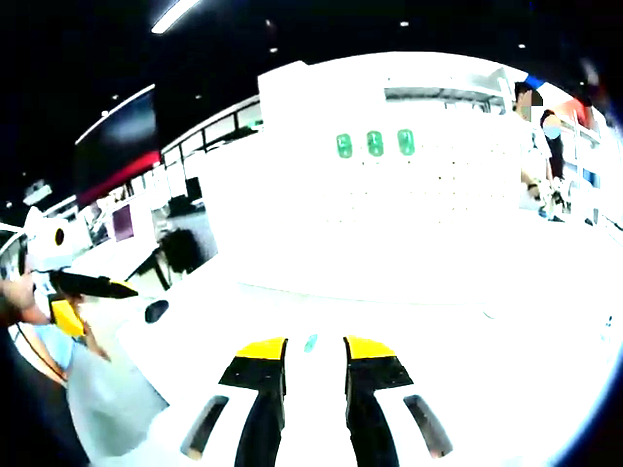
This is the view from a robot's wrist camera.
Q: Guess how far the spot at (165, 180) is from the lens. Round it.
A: About 15 feet
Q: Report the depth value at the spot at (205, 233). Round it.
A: About 8 feet
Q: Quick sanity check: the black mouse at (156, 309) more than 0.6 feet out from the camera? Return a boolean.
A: True
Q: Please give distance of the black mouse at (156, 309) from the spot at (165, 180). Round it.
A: About 19 feet
